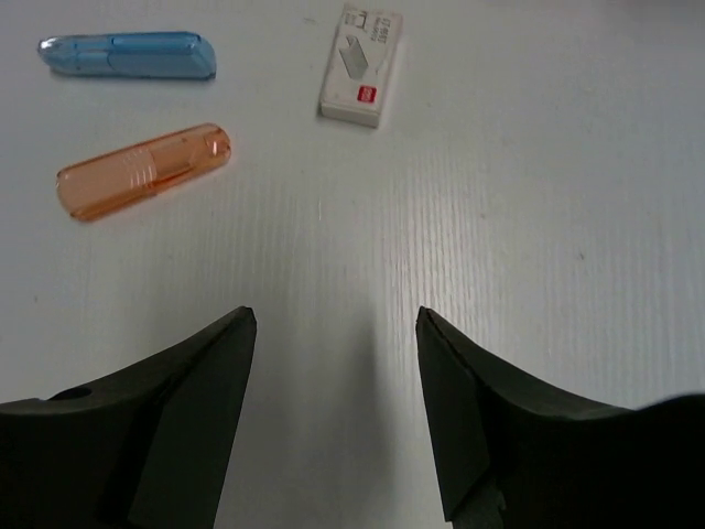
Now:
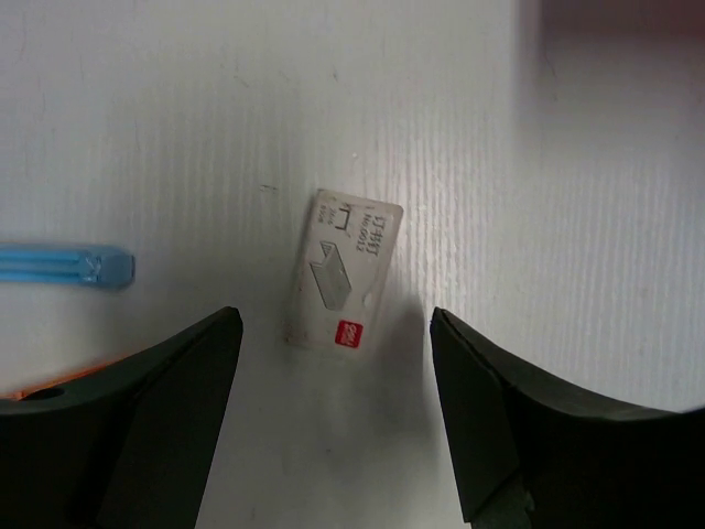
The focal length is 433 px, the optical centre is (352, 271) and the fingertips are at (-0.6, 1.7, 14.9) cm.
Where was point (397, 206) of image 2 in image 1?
[398, 15]
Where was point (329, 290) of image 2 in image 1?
[353, 67]
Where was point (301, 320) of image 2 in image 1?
[333, 86]
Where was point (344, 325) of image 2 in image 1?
[363, 89]
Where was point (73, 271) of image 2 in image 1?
[169, 63]
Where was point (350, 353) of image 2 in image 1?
[368, 108]
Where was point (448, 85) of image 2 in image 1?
out of view
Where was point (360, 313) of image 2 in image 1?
[375, 81]
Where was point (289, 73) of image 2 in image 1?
out of view
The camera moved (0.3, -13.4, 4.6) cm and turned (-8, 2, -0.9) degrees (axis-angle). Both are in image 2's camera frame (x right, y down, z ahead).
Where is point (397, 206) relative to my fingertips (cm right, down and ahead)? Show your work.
In image 1: (398, 15)
Lens distortion: small
With the camera's turn undone = (398, 15) rotated by (8, -2, 0.9) degrees = (392, -73)
Disparity in y = -73 - 206 = -279 px
Pixels from centre = -73 - 271 = -344 px
Depth = (focal length * move down - pixels from centre * move ahead) / disparity = (433 * (-13.4) - (-344) * 4.6) / (-279) = (-5802.2 - (-1582.4)) / (-279) = -4219.8 / (-279) = 15.1 cm
Right of the camera = (x - centre x) * depth / focal length = (397 - 352) * 15.1 / 433 = 1.6 cm
Down from the camera = (y - centre y) * depth / focal length = (206 - 271) * 15.1 / 433 = -2.3 cm
Offset = (right, down, depth) - fingertips = (1.6, -2.3, 15.1) - (-0.6, 1.7, 14.9) = (2.2, -4.0, 0.2) cm
Would closing now pinch that exact spot? no
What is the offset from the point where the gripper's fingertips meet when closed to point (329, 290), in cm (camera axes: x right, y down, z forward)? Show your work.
In image 1: (353, 67)
Lens distortion: small
With the camera's turn undone = (353, 67) rotated by (8, -2, 0.9) degrees = (341, -13)
Disparity in y = -13 - 290 = -303 px
Pixels from centre = -13 - 271 = -284 px
Depth = (focal length * move down - pixels from centre * move ahead) / disparity = (433 * (-13.4) - (-284) * 4.6) / (-303) = (-5802.2 - (-1306.4)) / (-303) = -4495.8 / (-303) = 14.8 cm
Right of the camera = (x - centre x) * depth / focal length = (329 - 352) * 14.8 / 433 = -0.8 cm
Down from the camera = (y - centre y) * depth / focal length = (290 - 271) * 14.8 / 433 = 0.6 cm
Offset = (right, down, depth) - fingertips = (-0.8, 0.6, 14.8) - (-0.6, 1.7, 14.9) = (-0.2, -1.1, -0.1) cm
Would closing now pinch that exact spot? maybe
